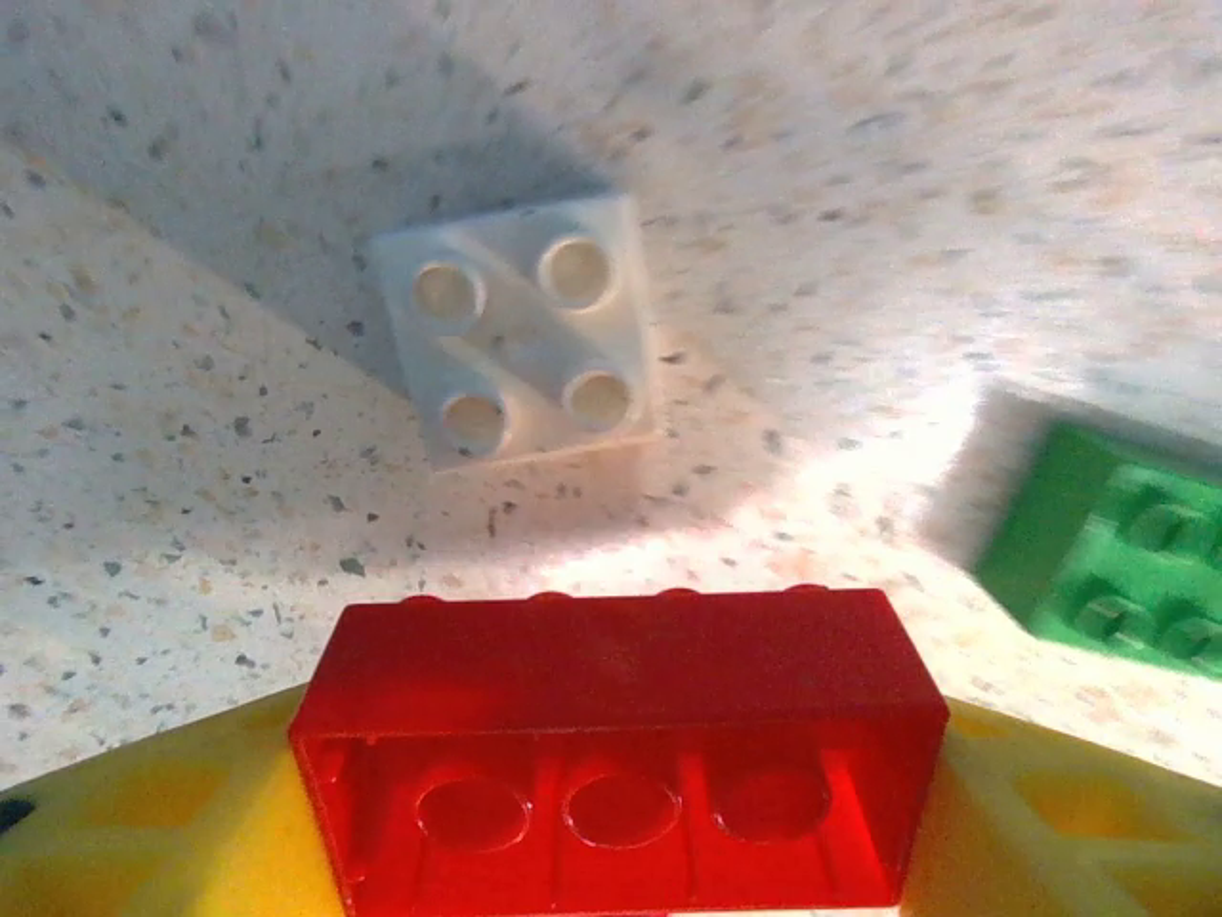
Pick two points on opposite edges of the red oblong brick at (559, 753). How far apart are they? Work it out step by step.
Actual size ~ 6.5 cm
Endpoints: (297, 760), (940, 745)
Apparent size = sqrt((940 - 297)**2 + (760 - 745)**2) = 643 px
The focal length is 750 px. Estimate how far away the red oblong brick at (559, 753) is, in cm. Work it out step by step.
Distance = focal length * actual size / apparent size = 750 * 6.5 / 643 = 7.6 cm
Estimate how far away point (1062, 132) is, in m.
0.107
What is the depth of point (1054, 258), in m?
0.113
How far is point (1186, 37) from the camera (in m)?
0.103
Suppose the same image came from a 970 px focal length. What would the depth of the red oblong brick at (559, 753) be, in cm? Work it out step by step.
Distance = focal length * actual size / apparent size = 970 * 6.5 / 643 = 9.8 cm
